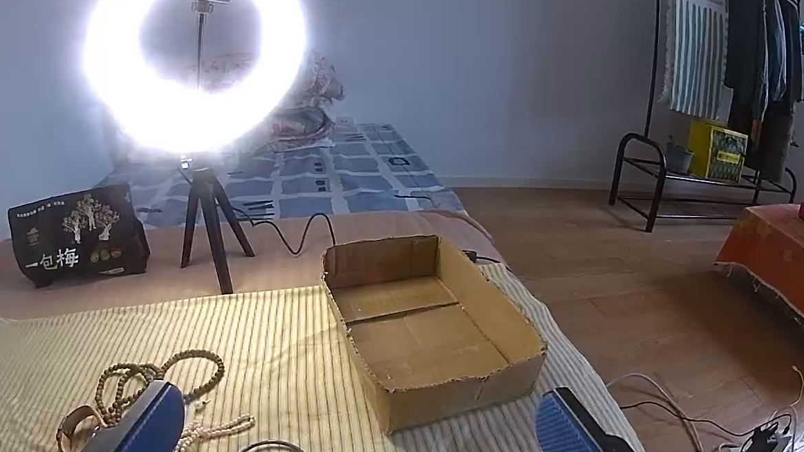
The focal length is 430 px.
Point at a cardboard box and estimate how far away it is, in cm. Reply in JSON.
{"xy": [439, 343], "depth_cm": 46.5}
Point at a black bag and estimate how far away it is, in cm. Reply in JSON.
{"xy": [77, 233], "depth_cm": 56.5}
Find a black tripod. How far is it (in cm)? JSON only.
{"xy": [208, 193], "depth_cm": 55.9}
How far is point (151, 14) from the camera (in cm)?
42.9
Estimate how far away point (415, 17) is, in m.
1.59
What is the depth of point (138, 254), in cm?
61.6
